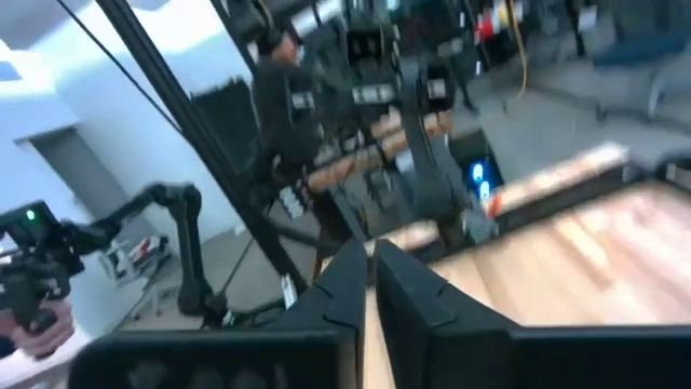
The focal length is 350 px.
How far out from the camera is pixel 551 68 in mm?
4212

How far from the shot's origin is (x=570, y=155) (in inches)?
94.78

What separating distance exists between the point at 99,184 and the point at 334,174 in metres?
3.914

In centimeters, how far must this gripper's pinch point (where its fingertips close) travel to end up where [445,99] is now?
35.4

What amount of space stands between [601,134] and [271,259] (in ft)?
8.654

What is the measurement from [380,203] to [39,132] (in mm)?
4018

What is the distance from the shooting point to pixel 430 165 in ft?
2.169

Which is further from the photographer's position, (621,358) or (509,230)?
(509,230)

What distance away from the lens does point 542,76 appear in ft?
13.582

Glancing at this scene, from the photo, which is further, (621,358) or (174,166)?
(174,166)

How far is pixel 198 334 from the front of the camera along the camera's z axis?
0.035 meters

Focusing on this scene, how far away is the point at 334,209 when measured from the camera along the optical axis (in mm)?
2002

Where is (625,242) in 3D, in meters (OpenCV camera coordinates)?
(0.455, 0.082, 0.561)

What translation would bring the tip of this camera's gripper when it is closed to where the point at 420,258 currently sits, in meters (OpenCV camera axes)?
(0.155, 0.125, 0.651)

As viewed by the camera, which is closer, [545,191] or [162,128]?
[545,191]

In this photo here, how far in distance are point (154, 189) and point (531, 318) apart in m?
0.759

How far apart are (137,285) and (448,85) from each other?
177.94 inches

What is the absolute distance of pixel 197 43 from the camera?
4122 mm

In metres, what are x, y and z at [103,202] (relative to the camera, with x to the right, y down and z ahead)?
(-2.951, 0.129, 4.267)

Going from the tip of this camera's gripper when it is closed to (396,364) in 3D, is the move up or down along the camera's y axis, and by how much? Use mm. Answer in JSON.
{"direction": "down", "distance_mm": 23}

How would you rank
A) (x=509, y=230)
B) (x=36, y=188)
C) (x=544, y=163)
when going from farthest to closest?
1. (x=36, y=188)
2. (x=544, y=163)
3. (x=509, y=230)

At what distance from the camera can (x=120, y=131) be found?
4364mm

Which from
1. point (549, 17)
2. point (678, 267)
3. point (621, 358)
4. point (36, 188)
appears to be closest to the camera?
point (621, 358)

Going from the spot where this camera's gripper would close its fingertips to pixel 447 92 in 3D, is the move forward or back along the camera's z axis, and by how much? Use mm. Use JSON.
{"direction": "forward", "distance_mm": 307}

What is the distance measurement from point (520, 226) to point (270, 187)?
1519 mm

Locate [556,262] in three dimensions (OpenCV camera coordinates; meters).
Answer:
(0.362, 0.119, 0.594)

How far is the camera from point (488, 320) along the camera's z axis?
61 mm
